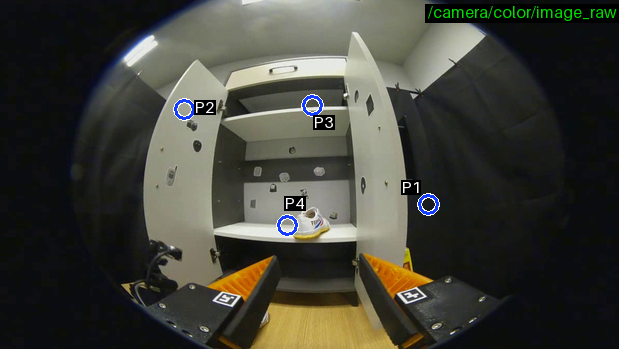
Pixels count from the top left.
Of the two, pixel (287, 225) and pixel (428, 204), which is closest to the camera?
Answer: pixel (287, 225)
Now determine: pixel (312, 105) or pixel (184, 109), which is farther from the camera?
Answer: pixel (312, 105)
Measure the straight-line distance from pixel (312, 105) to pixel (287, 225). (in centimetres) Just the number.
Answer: 63.6
